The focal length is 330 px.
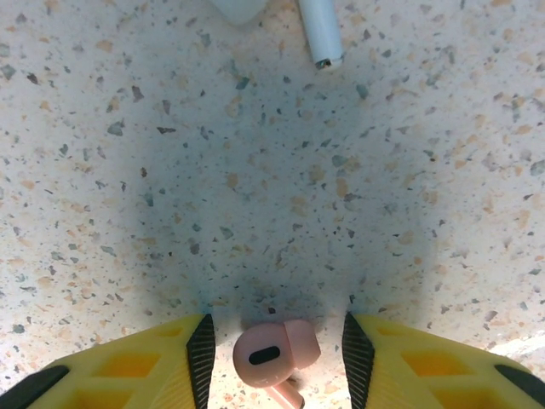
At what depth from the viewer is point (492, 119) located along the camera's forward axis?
0.07m

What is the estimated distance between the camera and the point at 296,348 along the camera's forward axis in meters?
0.08

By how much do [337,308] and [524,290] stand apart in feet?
0.16

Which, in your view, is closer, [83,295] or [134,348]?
[134,348]

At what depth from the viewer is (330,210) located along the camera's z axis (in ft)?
0.27

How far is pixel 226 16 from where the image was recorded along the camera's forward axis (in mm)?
63

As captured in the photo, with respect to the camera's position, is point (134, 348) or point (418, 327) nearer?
point (134, 348)

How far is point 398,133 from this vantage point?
0.245 ft

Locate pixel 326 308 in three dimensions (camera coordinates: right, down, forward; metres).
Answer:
(0.014, 0.027, 0.090)

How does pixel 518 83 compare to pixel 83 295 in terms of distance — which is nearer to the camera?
pixel 518 83

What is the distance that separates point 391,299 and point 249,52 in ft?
0.23

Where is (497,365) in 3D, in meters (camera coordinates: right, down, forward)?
(0.042, 0.029, 0.061)

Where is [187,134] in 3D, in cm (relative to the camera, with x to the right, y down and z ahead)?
(-2.0, -1.7, 7.7)

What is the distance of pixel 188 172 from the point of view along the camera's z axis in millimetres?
80

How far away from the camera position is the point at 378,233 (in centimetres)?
8.3

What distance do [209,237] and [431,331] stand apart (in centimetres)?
6.5

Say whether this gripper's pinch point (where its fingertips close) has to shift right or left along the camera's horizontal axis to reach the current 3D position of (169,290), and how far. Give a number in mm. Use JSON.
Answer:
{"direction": "left", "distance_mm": 30}

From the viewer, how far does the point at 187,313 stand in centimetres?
9.3

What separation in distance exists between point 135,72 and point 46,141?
0.094ft

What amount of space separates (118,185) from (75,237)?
2.0 cm

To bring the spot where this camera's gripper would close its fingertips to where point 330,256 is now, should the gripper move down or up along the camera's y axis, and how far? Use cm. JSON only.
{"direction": "up", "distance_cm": 2.2}

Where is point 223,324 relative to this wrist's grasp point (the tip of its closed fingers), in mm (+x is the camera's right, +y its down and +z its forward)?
(-16, -2, 1)

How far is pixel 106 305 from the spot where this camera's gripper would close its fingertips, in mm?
49

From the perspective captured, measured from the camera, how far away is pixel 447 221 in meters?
0.08

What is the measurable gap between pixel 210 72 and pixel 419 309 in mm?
79
